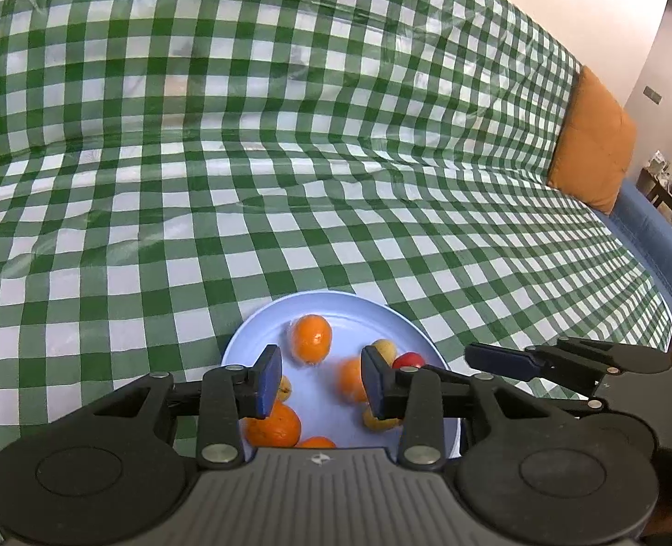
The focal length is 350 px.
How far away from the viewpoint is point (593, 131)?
82.0 cm

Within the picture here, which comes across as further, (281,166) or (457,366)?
(281,166)

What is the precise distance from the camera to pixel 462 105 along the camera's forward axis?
63.7cm

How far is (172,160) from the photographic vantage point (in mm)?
416

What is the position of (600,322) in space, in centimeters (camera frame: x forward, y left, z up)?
(49.1, -48.9, -9.2)

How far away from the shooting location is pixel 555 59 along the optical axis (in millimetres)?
689

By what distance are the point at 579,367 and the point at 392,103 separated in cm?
56.3

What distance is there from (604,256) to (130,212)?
104.1 cm

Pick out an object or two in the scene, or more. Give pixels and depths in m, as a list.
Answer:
- plate [258,327]: 0.282 m

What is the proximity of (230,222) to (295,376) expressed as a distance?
0.642 feet

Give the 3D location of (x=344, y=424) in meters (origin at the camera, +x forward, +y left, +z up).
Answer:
(0.259, -0.007, -0.122)

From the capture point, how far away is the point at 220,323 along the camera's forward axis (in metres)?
0.293

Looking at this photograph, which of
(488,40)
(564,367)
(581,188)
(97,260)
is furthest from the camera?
(581,188)

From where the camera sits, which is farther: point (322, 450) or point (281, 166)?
point (281, 166)

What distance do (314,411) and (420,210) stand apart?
1.211ft

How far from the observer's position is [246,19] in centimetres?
38.4

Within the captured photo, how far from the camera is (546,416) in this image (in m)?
0.069

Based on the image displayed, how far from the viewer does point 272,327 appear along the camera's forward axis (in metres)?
0.292
